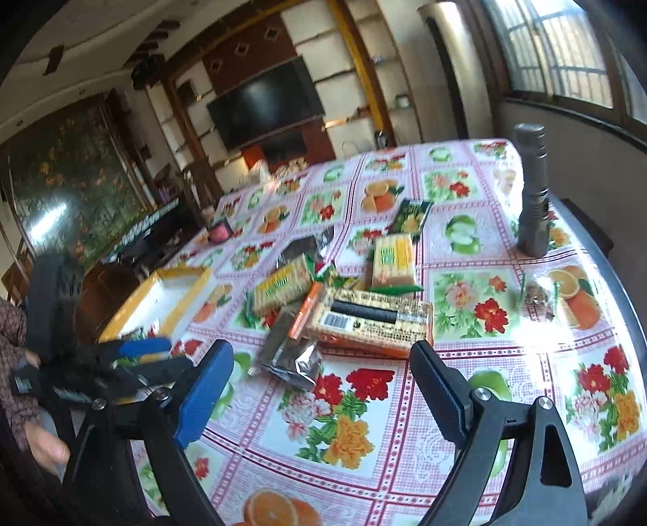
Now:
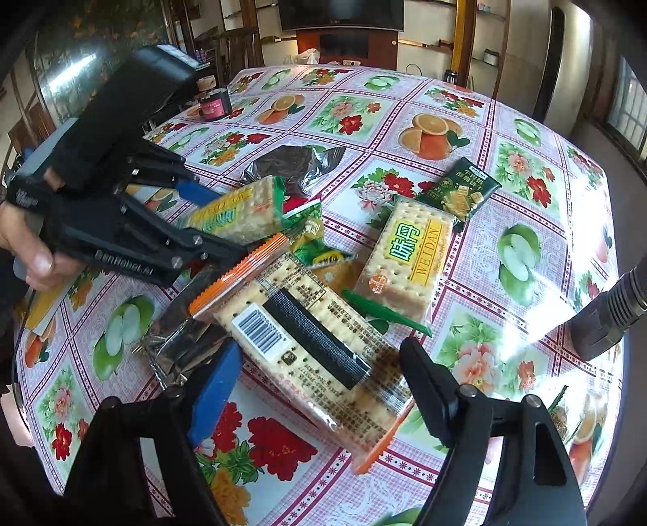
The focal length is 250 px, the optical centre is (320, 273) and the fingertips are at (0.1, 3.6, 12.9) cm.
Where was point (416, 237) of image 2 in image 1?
[393, 250]
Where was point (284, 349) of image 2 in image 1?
[352, 322]
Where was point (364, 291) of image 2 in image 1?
[377, 286]
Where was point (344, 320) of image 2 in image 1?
[372, 298]
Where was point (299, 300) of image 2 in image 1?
[346, 300]
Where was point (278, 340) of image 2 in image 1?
[347, 320]
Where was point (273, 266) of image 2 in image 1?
[326, 293]
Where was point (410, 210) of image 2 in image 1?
[384, 241]
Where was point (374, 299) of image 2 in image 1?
[384, 287]
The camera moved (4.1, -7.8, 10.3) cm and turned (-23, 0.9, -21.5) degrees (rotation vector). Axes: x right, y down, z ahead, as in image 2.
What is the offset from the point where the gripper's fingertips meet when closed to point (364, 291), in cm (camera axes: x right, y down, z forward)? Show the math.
In image 1: (377, 286)
Lens distortion: small
Corrected for the turn = (377, 286) rotated by (23, -0.9, 21.5) degrees = (386, 206)
Parallax in y = 206 - 291 = -85 px
Pixels from centre = 206 - 273 = -67 px
Depth = (focal length · move down - pixels from centre · move ahead) / parallax = (250 · (-7.8) - (-67) · 10.3) / (-85) = (-1950 - (-690.1)) / (-85) = -1259.9 / (-85) = 14.8 cm
Right of the camera = (x - centre x) · depth / focal length = (364 - 320) · 14.8 / 250 = 2.6 cm
Down from the camera = (y - centre y) · depth / focal length = (291 - 273) · 14.8 / 250 = 1.1 cm
From the fingertips = (right, down, depth) - fingertips = (2.6, 1.1, 14.8) - (0.1, 3.6, 12.9) = (2.5, -2.5, 1.9) cm
Is that point where the fingertips would close? no
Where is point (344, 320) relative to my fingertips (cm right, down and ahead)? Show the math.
In image 1: (372, 298)
Lens distortion: small
Corrected for the turn = (372, 298) rotated by (23, -0.9, 21.5) degrees = (375, 215)
Parallax in y = 215 - 320 = -105 px
Pixels from centre = 215 - 273 = -58 px
Depth = (focal length · move down - pixels from centre · move ahead) / parallax = (250 · (-7.8) - (-58) · 10.3) / (-105) = (-1950 - (-597.4)) / (-105) = -1352.6 / (-105) = 12.9 cm
Right of the camera = (x - centre x) · depth / focal length = (344 - 320) · 12.9 / 250 = 1.2 cm
Down from the camera = (y - centre y) · depth / focal length = (320 - 273) · 12.9 / 250 = 2.4 cm
From the fingertips = (right, down, depth) - fingertips = (1.2, 2.4, 12.9) - (0.1, 3.6, 12.9) = (1.1, -1.2, 0.0) cm
Is that point where the fingertips would close? maybe
